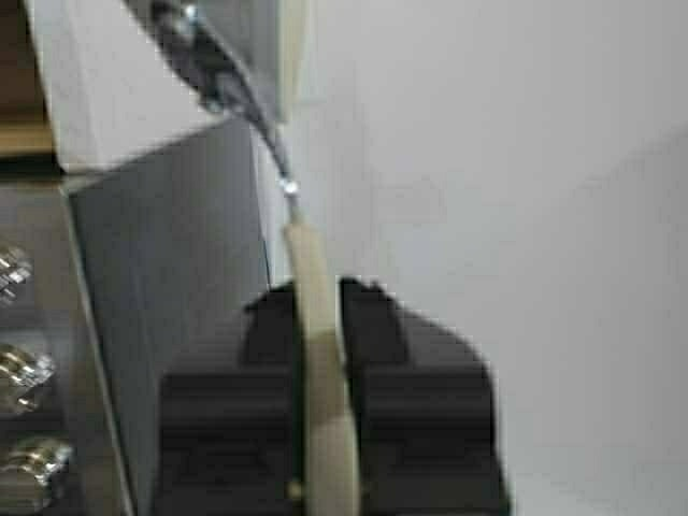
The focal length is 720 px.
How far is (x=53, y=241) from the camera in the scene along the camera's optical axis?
495 millimetres

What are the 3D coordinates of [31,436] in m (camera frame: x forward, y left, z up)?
(0.500, 0.221, -0.111)

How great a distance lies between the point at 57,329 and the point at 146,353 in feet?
0.382

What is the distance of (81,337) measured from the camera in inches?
19.68

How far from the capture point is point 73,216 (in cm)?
51.5

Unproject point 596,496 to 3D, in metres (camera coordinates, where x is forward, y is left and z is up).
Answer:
(0.920, -0.322, -0.280)

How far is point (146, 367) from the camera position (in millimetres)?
605

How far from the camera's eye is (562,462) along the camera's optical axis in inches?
36.14

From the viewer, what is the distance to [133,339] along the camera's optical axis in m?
0.585

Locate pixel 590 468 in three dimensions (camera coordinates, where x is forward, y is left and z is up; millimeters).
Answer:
(915, -313, -242)

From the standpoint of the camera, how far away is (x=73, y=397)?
0.512m

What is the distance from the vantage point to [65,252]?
49.4cm

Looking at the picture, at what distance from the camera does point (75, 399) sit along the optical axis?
0.514m
